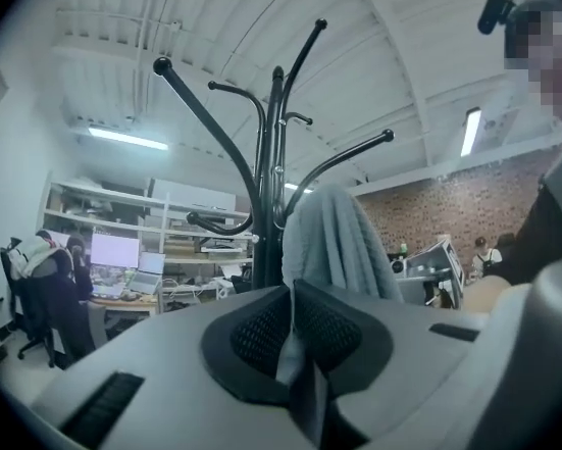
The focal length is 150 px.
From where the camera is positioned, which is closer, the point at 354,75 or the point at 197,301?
the point at 354,75

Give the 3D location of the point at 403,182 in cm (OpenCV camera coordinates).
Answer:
(249.9, -82.9, 251.3)

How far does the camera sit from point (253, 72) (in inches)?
41.00

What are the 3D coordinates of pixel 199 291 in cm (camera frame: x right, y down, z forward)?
(-127.4, 105.4, 220.6)

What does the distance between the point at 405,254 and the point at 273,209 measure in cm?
321.8

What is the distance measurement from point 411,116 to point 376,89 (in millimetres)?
714

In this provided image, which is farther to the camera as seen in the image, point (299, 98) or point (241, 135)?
point (241, 135)

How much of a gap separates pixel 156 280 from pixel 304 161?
2.793 metres

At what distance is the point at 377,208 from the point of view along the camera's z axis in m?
2.986

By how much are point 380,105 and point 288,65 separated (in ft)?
3.893

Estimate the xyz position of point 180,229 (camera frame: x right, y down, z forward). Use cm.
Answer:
(-147.8, 8.5, 205.5)

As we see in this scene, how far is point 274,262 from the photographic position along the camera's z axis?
19.7cm

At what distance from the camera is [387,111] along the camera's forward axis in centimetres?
134.7

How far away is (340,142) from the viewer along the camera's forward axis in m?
2.103

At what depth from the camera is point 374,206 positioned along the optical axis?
3044 mm

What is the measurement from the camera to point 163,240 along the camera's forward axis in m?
1.831

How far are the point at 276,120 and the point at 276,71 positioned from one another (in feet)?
0.534

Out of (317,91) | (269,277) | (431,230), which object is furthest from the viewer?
(431,230)

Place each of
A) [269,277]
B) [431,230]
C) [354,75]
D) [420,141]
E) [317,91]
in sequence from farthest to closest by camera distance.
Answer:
1. [431,230]
2. [420,141]
3. [317,91]
4. [354,75]
5. [269,277]

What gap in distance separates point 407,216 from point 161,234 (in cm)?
416.0

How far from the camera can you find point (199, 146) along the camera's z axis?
218.9cm

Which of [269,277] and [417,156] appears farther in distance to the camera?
[417,156]

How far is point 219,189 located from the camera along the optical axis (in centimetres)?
307.4
